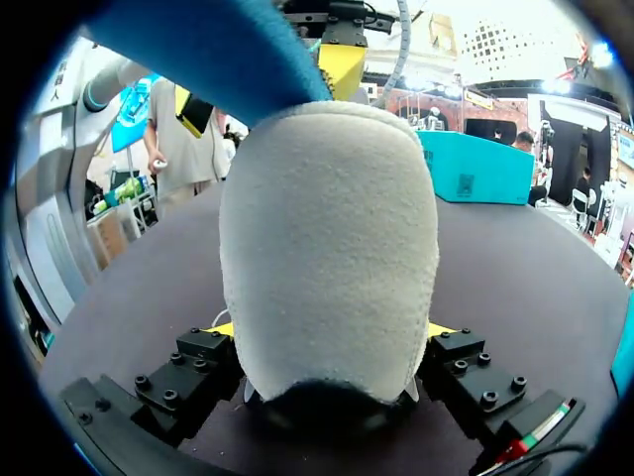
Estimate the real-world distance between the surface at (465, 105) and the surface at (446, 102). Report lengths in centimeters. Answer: Close to 59.0 cm.
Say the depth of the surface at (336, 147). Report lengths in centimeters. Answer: Roughly 4.5 cm.
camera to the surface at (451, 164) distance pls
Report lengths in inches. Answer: That's 13.1 in.
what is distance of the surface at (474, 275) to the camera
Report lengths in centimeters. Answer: About 17.3 cm from the camera.
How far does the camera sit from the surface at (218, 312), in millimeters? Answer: Roughly 149 mm.
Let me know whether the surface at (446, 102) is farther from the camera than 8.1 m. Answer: Nope.
